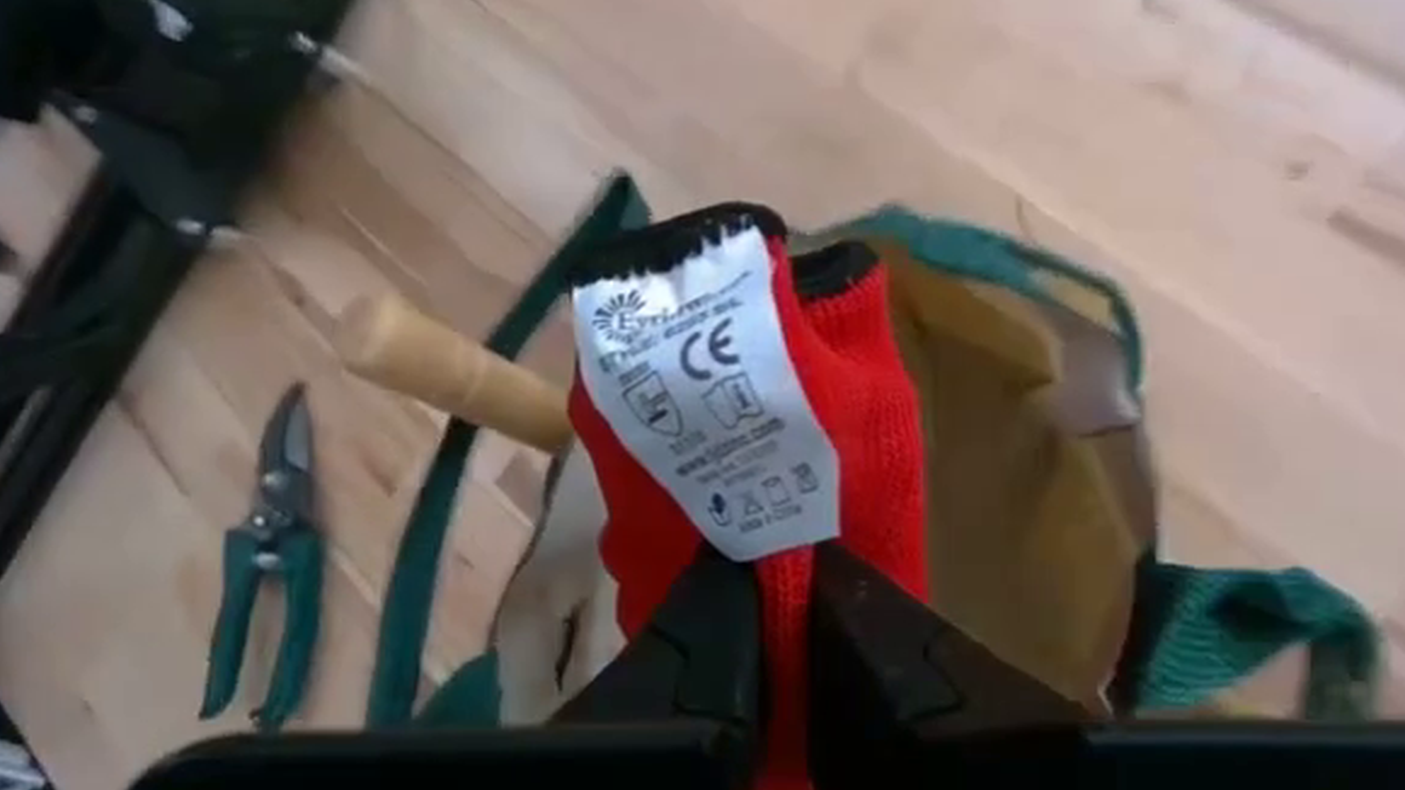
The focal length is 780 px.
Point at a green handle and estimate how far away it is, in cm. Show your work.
Pixel: (241, 544)
Edges: (220, 711), (246, 531)
Apparent size = √((246 - 220)² + (711 - 531)²) = 182 px
True size ≈ 8.9 cm
Distance from the camera = focal length × true size / apparent size = 780 × 8.9 / 182 = 38.1 cm
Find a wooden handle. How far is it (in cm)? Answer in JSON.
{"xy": [396, 345], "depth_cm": 14.4}
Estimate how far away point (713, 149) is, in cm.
32.1
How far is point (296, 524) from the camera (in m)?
0.37
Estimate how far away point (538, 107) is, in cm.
35.1
